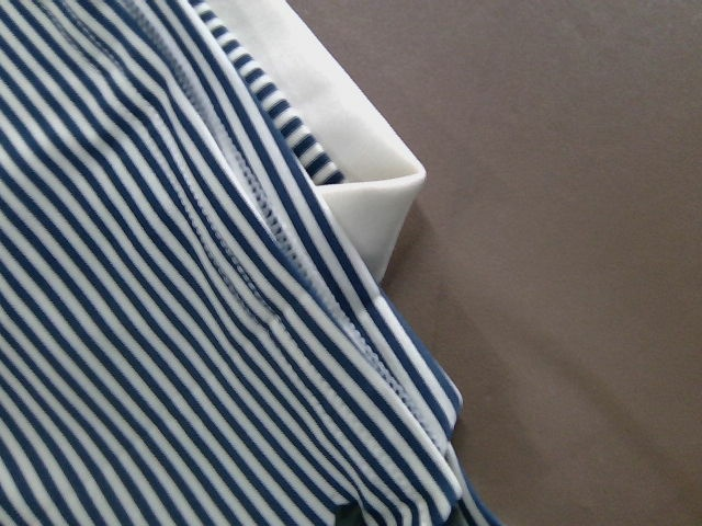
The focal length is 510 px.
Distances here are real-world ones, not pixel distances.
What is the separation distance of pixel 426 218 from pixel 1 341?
0.134 m

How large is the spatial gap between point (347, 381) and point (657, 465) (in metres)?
0.098

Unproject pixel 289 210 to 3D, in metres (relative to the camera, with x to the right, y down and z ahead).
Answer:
(-0.018, -0.014, 0.142)

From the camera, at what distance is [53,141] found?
0.509ft

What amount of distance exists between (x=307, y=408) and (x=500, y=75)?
0.121 metres

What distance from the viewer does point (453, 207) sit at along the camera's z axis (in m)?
0.161

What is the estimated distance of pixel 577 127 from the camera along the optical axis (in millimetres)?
162

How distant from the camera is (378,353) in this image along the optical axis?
0.142m

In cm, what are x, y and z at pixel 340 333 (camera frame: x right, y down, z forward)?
(-0.3, 2.0, 13.9)

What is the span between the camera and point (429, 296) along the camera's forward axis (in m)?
0.158

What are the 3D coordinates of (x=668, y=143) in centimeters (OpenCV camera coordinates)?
(10.1, -3.8, 16.1)

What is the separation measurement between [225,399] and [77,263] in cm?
6.0

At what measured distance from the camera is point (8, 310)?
0.494ft

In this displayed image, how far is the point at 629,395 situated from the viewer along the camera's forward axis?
0.505 feet

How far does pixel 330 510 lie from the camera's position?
0.145 metres

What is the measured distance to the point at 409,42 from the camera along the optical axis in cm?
16.6

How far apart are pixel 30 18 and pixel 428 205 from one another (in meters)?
0.140

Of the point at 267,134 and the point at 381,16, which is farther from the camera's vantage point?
the point at 381,16

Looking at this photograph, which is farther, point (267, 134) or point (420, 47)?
point (420, 47)

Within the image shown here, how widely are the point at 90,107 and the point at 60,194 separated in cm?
2.8
